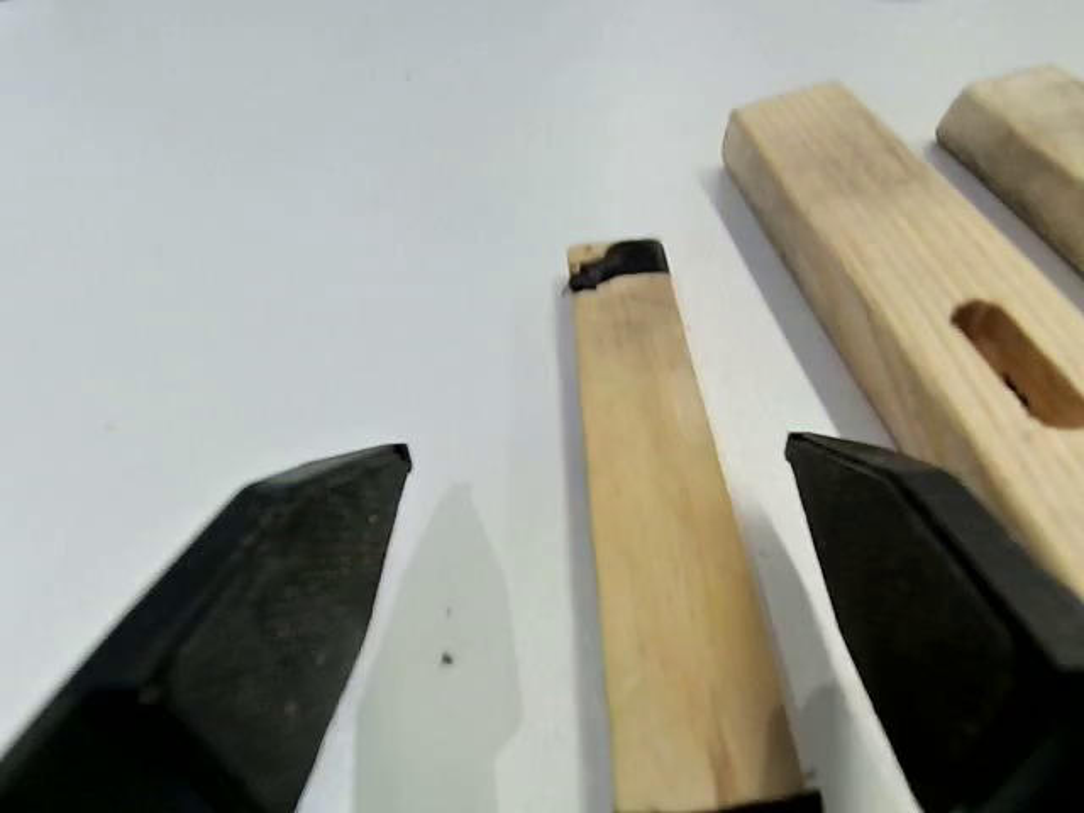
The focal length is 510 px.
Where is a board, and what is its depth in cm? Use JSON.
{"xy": [951, 329], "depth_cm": 11.3}
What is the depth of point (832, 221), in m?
0.136
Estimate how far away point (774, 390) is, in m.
0.132
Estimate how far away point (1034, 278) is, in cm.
12.0
